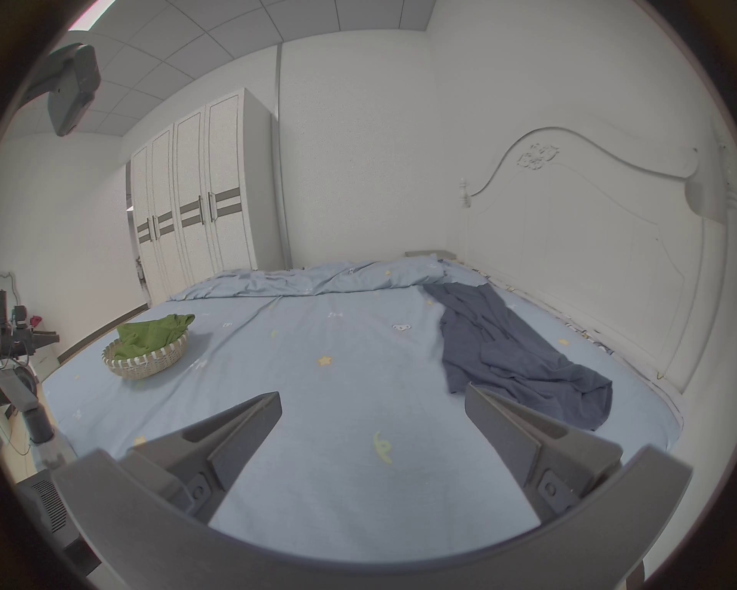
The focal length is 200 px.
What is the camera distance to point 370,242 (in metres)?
1.833

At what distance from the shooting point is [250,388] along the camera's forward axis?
0.342 m

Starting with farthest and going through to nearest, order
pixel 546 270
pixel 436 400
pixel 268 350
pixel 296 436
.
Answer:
pixel 546 270, pixel 268 350, pixel 436 400, pixel 296 436

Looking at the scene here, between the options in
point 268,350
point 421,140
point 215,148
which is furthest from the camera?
point 421,140

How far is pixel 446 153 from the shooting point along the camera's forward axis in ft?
4.599

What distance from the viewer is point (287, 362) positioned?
0.424 meters

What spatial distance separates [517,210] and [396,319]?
70.6 centimetres

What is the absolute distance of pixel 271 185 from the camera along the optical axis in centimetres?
160.1

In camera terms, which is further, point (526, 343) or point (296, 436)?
point (526, 343)

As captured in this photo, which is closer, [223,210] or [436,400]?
[436,400]

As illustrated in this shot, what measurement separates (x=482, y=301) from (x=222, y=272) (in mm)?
1612

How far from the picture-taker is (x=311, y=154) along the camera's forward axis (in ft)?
5.122

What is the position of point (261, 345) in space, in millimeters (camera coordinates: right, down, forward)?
(-288, 134, 493)

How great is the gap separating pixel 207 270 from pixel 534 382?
2.088 meters

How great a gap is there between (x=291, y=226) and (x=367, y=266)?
117.6 centimetres

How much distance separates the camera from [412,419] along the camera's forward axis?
27.4 centimetres

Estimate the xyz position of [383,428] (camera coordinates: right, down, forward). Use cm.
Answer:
(2.4, 19.7, 26.3)

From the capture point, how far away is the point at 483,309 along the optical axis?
583 mm

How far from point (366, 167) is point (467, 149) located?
0.903 metres

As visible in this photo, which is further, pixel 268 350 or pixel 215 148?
pixel 215 148

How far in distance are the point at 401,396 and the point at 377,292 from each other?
1.834 feet

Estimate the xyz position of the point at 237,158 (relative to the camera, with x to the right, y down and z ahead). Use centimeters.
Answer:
(-96.9, -102.4, 113.1)

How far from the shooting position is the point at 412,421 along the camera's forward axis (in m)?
0.269
